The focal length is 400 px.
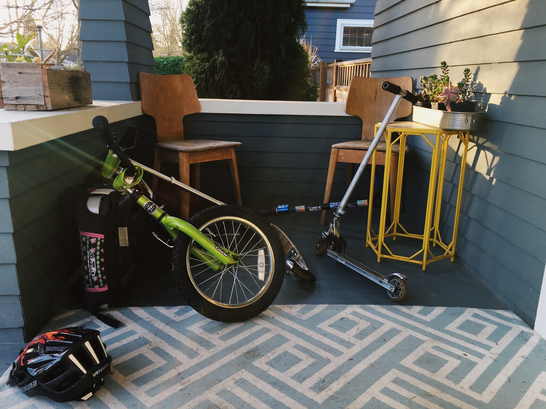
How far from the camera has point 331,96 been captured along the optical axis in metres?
6.13

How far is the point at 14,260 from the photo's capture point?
132 centimetres

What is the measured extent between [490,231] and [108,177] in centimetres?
175

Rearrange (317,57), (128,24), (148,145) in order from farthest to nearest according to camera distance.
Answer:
(317,57) → (148,145) → (128,24)

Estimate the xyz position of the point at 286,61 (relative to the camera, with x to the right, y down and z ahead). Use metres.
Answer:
(0.13, -1.42, 3.94)

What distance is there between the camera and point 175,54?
7582mm

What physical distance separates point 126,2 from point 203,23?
1394 millimetres

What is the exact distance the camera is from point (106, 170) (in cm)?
161

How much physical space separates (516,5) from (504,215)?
90 centimetres

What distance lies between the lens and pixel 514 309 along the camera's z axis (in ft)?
5.55

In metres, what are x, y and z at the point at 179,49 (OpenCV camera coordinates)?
(-1.78, -2.95, 7.52)

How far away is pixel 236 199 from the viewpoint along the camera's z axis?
286cm

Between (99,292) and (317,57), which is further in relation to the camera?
(317,57)

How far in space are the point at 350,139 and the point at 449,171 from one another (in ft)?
2.81

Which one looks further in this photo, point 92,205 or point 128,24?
point 128,24

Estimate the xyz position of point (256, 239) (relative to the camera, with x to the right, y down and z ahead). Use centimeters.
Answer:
(-10, 22, 251)

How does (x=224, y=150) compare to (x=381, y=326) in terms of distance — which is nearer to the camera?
(x=381, y=326)

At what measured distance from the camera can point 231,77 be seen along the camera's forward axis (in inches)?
152

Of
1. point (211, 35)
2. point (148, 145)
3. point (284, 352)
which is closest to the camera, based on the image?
point (284, 352)

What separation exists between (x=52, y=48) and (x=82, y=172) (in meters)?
3.43

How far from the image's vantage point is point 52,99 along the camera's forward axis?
155 cm

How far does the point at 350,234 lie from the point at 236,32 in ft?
7.66

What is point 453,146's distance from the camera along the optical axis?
2.24 m
